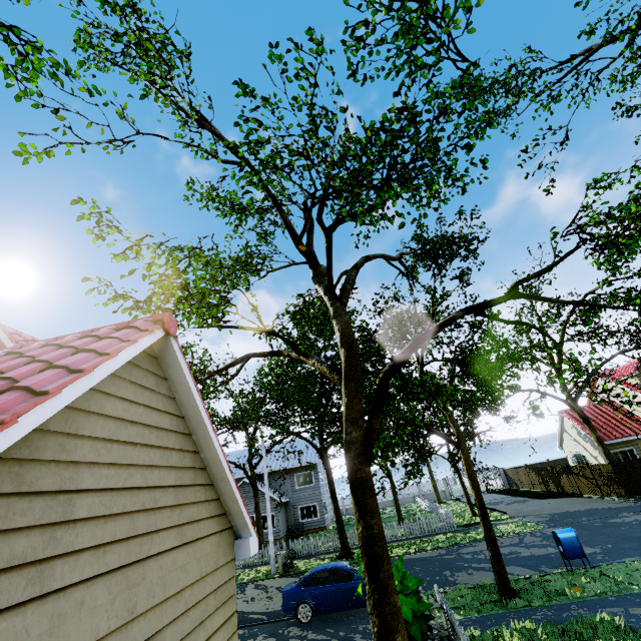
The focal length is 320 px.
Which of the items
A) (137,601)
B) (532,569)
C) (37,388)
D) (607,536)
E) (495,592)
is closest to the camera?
(37,388)

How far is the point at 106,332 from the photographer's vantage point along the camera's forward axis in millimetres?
4480

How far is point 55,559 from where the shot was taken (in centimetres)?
275

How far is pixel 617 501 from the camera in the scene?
21656 mm

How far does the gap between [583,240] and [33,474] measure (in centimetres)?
913

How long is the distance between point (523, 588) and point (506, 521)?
13.5 m

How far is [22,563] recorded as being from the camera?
250 centimetres

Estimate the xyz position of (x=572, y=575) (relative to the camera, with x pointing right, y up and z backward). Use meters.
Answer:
(8.61, -8.71, -10.95)

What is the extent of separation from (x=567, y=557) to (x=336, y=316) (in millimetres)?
12947

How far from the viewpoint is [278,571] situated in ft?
63.9

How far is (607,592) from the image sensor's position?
31.3 ft

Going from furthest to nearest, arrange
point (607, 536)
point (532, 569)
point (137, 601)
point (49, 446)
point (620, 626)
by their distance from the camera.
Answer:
point (607, 536)
point (532, 569)
point (620, 626)
point (137, 601)
point (49, 446)

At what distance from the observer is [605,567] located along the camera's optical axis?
445 inches

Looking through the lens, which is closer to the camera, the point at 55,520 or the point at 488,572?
the point at 55,520

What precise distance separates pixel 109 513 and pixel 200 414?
1945 millimetres

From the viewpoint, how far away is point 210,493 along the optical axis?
5.59 meters

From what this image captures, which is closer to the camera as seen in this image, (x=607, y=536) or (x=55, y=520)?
(x=55, y=520)

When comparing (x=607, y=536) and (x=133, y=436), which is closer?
(x=133, y=436)

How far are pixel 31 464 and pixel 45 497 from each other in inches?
12.8

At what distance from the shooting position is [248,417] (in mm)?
17828

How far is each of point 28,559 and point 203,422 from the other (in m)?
2.80

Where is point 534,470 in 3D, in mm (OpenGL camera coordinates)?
(22288, -15607, -33406)

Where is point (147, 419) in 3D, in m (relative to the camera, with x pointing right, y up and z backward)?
(-2.34, -1.33, -4.33)
